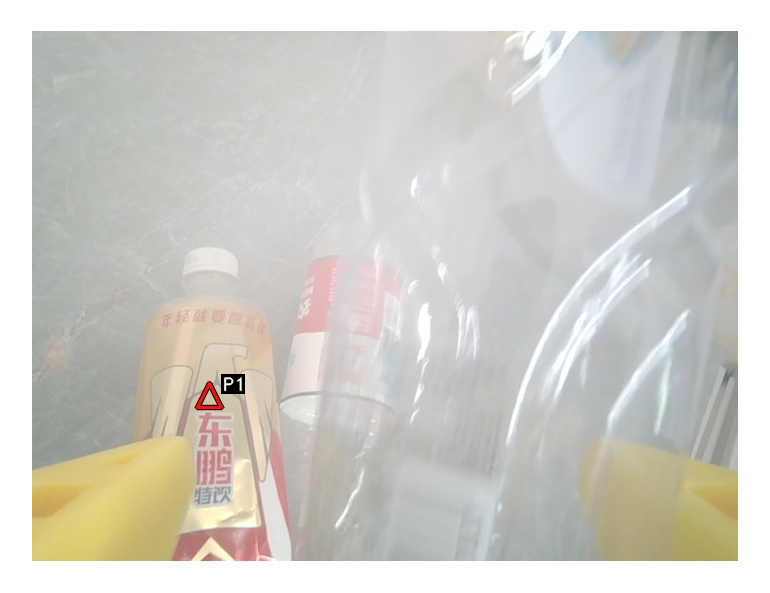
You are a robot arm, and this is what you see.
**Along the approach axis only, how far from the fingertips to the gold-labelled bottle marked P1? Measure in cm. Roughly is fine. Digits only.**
8

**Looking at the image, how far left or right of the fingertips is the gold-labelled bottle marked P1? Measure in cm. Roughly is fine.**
left: 8

